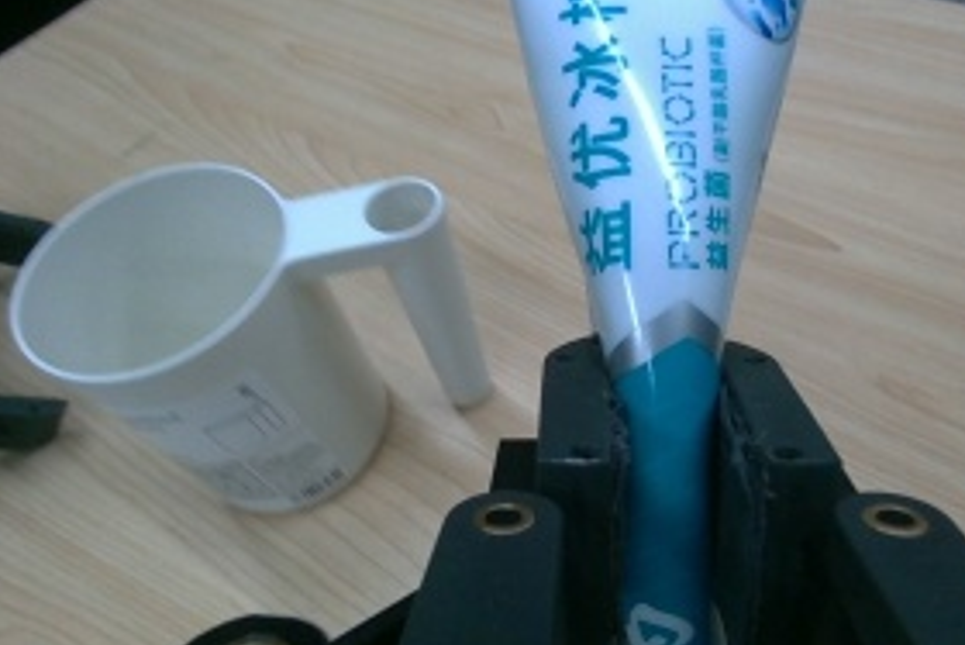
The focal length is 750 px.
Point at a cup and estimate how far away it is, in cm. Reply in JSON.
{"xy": [177, 312], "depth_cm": 24.5}
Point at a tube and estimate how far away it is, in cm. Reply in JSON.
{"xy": [656, 18], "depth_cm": 8.5}
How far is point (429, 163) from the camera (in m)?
0.357
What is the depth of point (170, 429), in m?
0.206
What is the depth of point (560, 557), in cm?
6.5
